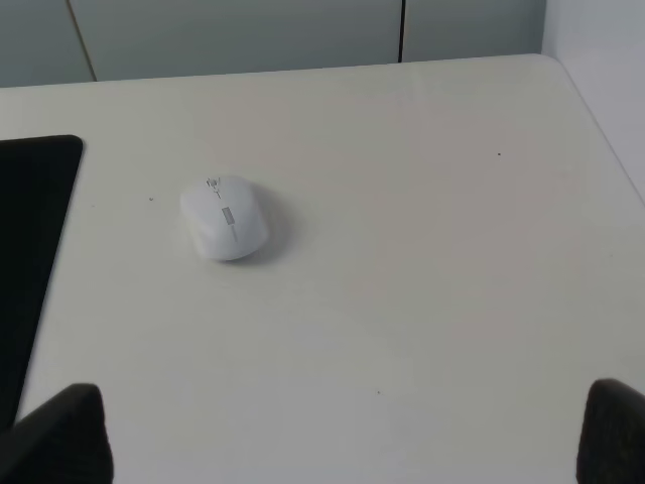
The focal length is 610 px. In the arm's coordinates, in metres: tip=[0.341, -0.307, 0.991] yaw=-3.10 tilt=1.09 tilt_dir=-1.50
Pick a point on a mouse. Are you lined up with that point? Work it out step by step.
Mouse: pixel (224, 216)
Going straight down, the gripper lands: below the image
Offset right in the image ≈ -0.081 m
Offset up in the image ≈ 0.264 m
Image right, in the arm's axes = (cos(yaw), sin(yaw)) = (cos(-3.10), sin(-3.10)) = (-0.999, -0.042)
Image up, in the arm's axes = (-sin(yaw), cos(yaw)) = (0.042, -0.999)
Move = offset right * image right + offset up * image up = -0.081 * (-0.999, -0.042) + 0.264 * (0.042, -0.999) = (0.092, -0.260) m
Goal = tip + move = (0.341, -0.307) + (0.092, -0.260) = (0.433, -0.567) m
Distance to move = sqrt(0.092^2 + (-0.260)^2) = 0.276 m
Lined up (within 0.02 m)? 0.276 >= 0.02, so no
